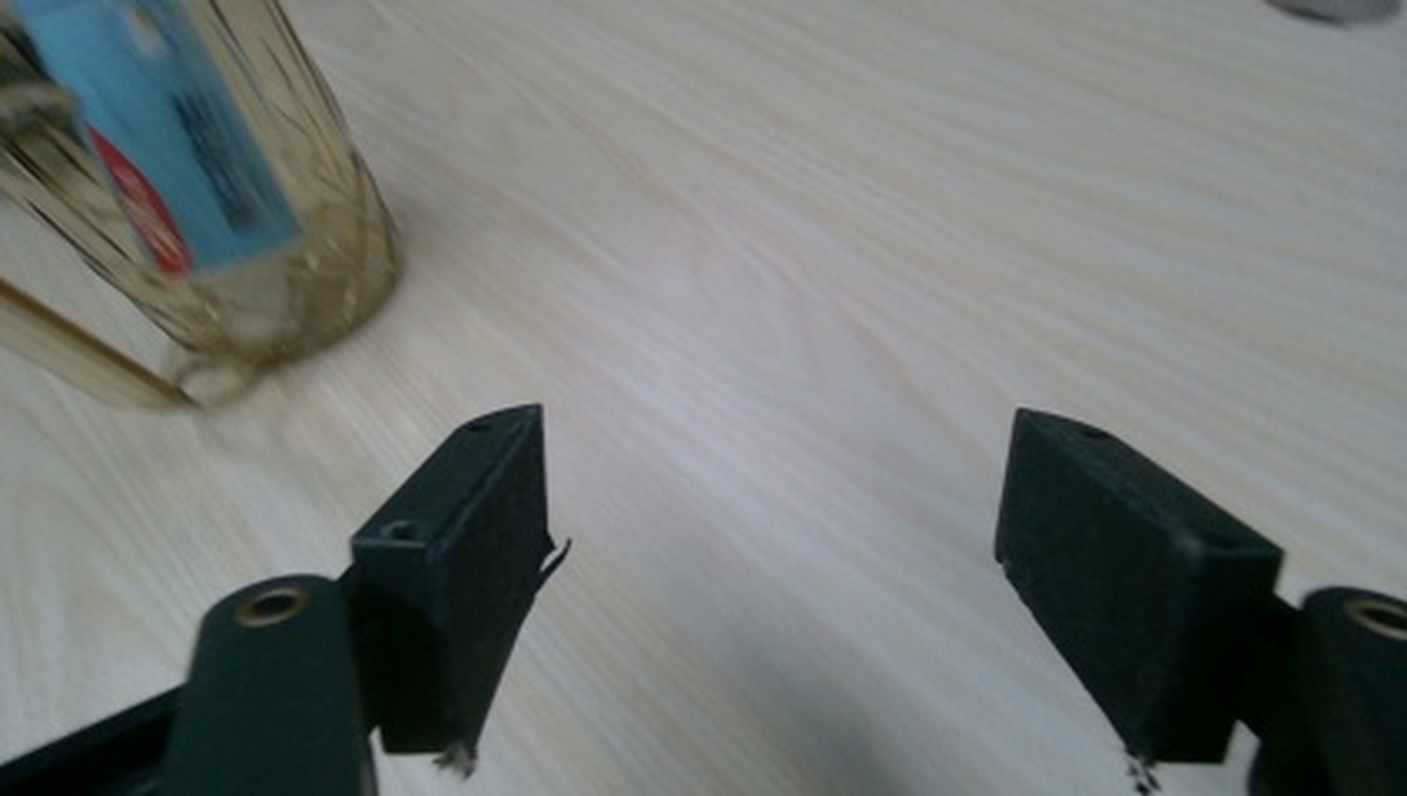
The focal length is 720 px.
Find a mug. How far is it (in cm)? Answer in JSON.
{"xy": [237, 233], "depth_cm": 17.9}
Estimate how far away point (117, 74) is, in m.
0.147
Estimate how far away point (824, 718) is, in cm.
14.6
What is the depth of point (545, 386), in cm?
19.9
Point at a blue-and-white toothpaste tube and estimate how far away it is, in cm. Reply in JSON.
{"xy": [124, 54], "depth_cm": 14.7}
